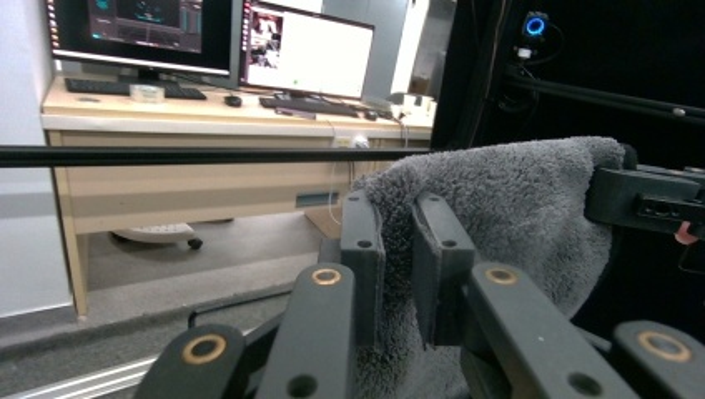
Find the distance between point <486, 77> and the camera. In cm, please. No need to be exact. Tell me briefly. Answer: Point <486, 77> sits 137 cm from the camera.
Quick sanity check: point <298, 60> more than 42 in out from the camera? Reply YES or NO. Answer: YES
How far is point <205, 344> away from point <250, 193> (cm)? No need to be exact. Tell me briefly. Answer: distance from point <205, 344> to point <250, 193> is roughly 146 cm
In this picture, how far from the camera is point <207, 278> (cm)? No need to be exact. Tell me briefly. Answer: Point <207, 278> sits 159 cm from the camera.
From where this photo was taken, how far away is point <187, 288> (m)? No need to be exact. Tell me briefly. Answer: From the viewpoint of this photo, point <187, 288> is 1.51 m away.
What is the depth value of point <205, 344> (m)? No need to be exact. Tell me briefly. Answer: The range from the camera to point <205, 344> is 0.06 m.
